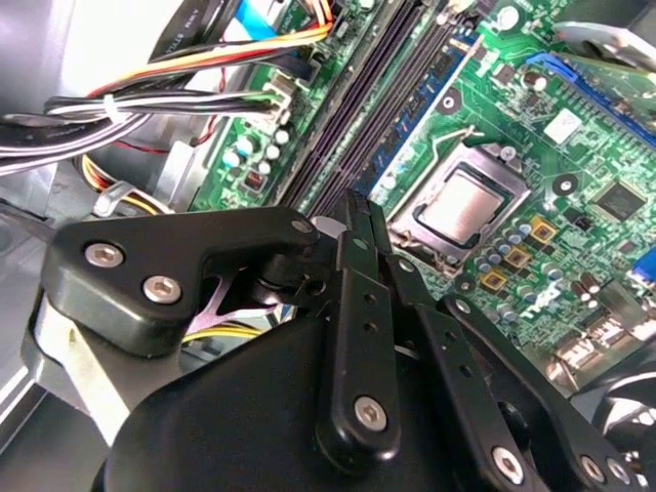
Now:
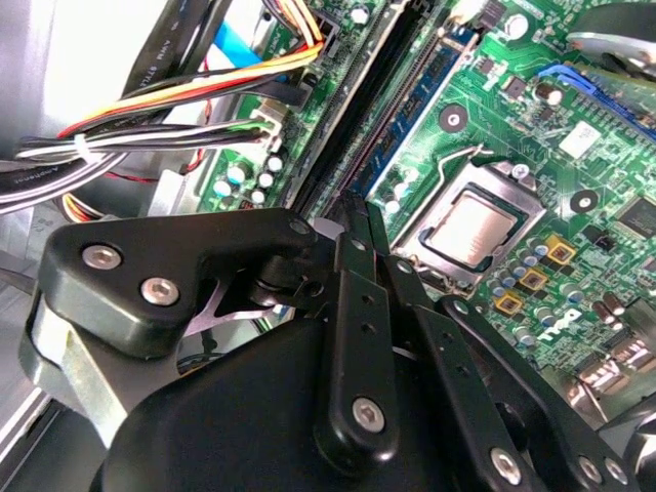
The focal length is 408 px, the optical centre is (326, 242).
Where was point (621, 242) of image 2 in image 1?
[598, 224]
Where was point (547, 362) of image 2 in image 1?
[528, 339]
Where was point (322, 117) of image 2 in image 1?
[327, 95]
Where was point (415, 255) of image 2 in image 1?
[408, 231]
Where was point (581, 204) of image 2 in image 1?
[562, 187]
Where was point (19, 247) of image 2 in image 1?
[40, 204]
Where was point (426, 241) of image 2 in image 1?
[419, 217]
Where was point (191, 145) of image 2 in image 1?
[208, 110]
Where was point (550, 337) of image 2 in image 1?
[532, 315]
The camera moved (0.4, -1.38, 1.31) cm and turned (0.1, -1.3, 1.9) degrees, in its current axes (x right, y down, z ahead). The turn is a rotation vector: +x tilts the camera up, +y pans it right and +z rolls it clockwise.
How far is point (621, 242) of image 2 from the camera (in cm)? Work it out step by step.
Same point in image 1: (598, 224)
Lens distortion: small
With the camera's turn undone = (598, 224) rotated by (-0.1, 1.3, -1.9) degrees = (611, 215)
Parallax in y = 215 - 242 = -27 px
Pixels from centre = 215 - 242 = -27 px
Depth = (focal length * move down - pixels from centre * move ahead) / parallax = (408 * (-1.38) - (-27) * 1.31) / (-27) = (-563.04 - (-35.37)) / (-27) = -527.67 / (-27) = 19.5 cm
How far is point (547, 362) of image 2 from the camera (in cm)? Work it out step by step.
Same point in image 1: (528, 339)
Lens distortion: small
With the camera's turn undone = (528, 339) rotated by (-0.1, 1.3, -1.9) degrees = (543, 334)
Parallax in y = 334 - 362 = -28 px
Pixels from centre = 334 - 242 = 92 px
Depth = (focal length * move down - pixels from centre * move ahead) / parallax = (408 * (-1.38) - 92 * 1.31) / (-28) = (-563.04 - 120.52) / (-28) = -683.56 / (-28) = 24.4 cm
